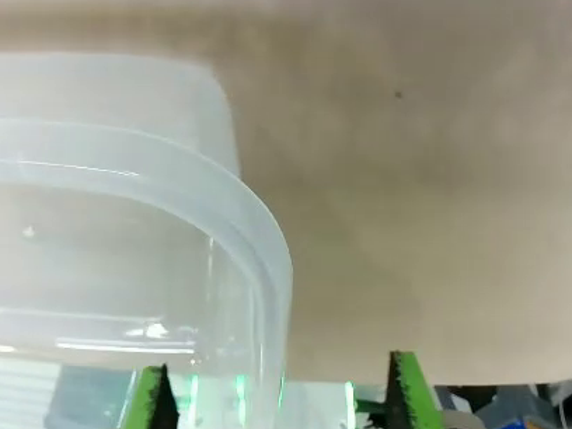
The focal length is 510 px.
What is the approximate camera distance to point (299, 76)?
0.173 metres

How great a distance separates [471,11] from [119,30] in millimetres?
119

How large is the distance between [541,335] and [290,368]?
0.149 meters

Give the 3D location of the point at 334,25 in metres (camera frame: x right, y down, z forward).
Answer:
(0.016, -0.063, 0.162)

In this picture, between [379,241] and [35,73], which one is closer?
[35,73]

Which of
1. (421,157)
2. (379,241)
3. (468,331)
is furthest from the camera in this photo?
(468,331)

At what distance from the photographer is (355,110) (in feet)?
0.596

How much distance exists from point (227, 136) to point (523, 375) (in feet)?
0.786

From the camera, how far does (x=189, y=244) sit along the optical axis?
0.717ft

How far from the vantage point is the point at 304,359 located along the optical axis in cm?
26.9

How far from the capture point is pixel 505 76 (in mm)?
172

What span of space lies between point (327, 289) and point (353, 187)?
58mm

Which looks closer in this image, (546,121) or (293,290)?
(546,121)

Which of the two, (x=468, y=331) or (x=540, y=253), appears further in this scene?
(x=468, y=331)

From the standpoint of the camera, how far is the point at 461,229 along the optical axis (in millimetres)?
216

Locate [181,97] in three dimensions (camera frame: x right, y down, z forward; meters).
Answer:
(-0.037, -0.042, 0.176)

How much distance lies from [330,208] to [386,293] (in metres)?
0.060

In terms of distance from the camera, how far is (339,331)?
0.255m

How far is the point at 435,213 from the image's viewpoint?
210 mm

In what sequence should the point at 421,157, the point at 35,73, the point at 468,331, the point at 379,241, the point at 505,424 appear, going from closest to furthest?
the point at 35,73
the point at 421,157
the point at 379,241
the point at 468,331
the point at 505,424

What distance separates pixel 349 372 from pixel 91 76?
0.206 m

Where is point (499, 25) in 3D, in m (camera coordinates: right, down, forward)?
(0.075, -0.067, 0.161)

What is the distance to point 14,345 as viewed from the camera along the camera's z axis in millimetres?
259
